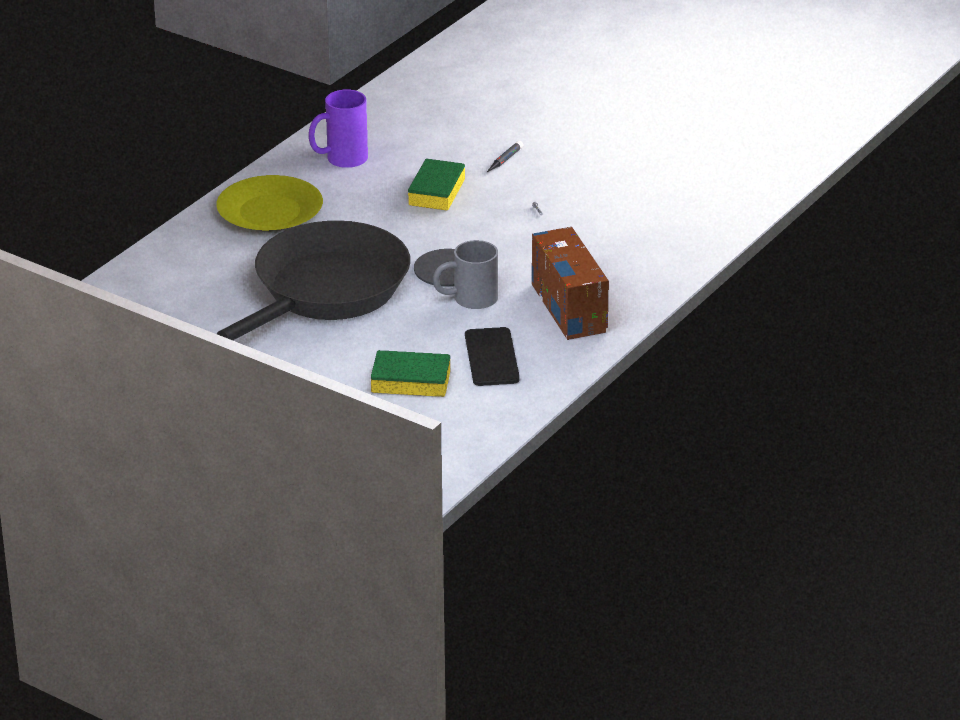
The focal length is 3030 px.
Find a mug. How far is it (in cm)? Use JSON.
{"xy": [472, 274], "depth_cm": 459.9}
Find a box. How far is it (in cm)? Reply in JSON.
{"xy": [570, 283], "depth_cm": 451.9}
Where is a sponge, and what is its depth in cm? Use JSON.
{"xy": [436, 184], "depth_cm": 488.2}
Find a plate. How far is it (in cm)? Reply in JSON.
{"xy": [269, 202], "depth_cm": 488.9}
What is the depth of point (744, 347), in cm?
572.2
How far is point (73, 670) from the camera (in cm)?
483.2
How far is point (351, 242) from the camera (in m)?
4.76
